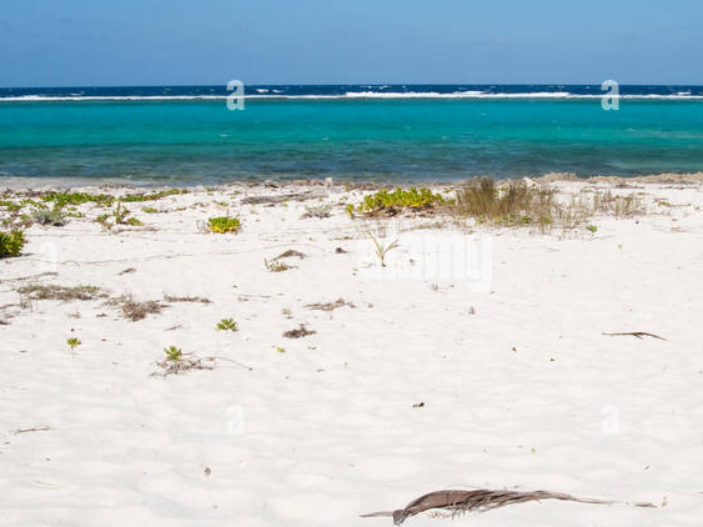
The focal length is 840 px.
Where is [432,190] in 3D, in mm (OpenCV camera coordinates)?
(1593, -1395, 16173)

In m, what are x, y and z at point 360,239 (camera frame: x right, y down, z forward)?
(0.15, -0.33, 11.85)

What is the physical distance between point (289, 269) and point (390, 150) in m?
22.7

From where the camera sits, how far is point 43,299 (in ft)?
27.6

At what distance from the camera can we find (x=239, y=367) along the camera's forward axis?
6.10 m

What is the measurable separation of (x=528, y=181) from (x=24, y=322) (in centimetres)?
1441

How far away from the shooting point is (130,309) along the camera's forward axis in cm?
779

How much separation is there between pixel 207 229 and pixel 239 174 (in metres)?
11.6

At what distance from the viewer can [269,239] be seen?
12.1 m

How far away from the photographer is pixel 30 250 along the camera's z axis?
37.5ft

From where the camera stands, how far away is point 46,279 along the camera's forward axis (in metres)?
9.48

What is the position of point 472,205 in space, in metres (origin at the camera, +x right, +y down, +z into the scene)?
(1.92, -0.90, 13.12)

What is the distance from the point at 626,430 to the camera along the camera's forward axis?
4.67 m

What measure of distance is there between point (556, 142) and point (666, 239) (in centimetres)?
2483

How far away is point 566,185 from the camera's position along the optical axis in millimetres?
19166

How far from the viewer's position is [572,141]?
36.3m

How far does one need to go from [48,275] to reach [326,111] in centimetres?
5908

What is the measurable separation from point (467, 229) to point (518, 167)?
552 inches
